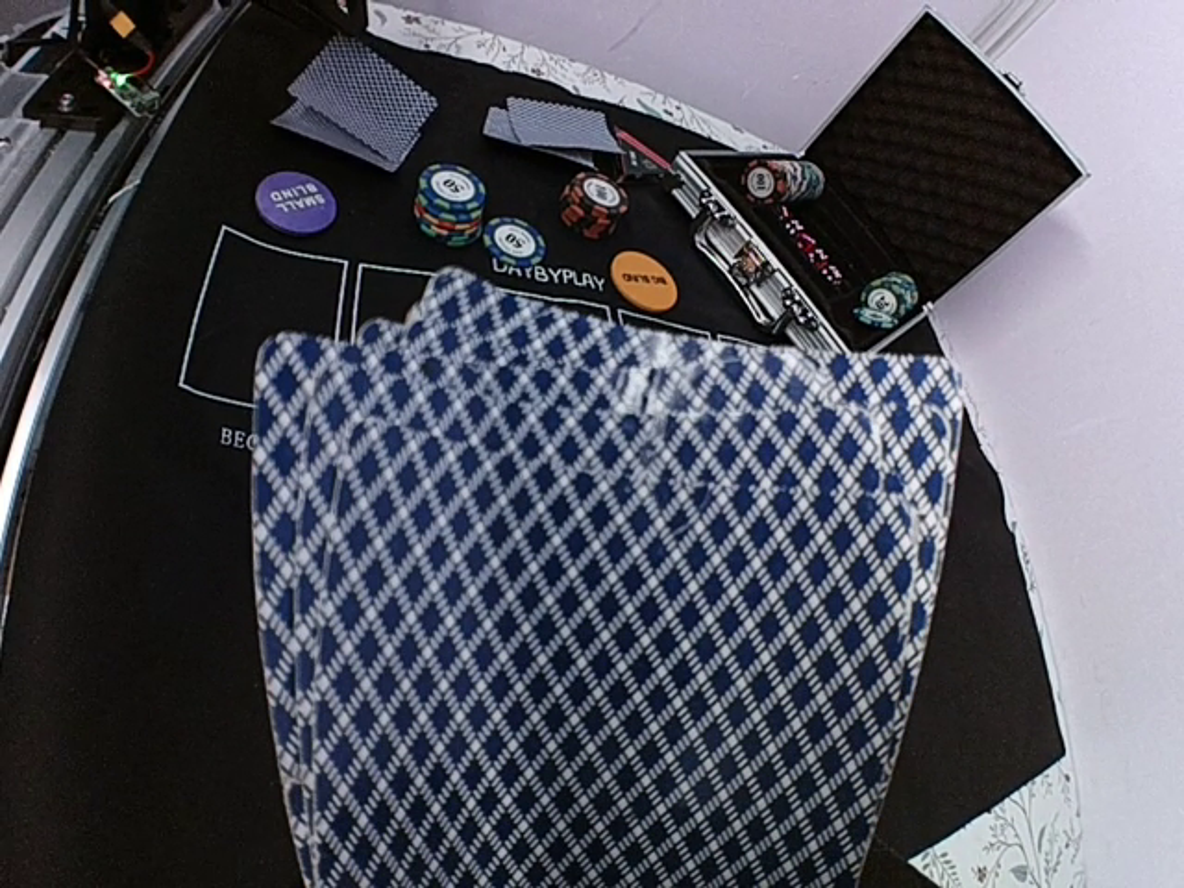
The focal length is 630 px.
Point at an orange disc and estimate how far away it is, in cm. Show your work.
Pixel: (642, 278)
Endpoints: (617, 255), (669, 308)
Apparent size = √((669 − 617)² + (308 − 255)²) = 74 px
Actual size ≈ 4.8 cm
Distance = focal length × actual size ÷ apparent size = 630 × 4.8 ÷ 74 = 40.9 cm
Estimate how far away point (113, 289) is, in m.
0.212
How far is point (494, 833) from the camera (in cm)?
4.7
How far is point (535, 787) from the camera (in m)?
0.048
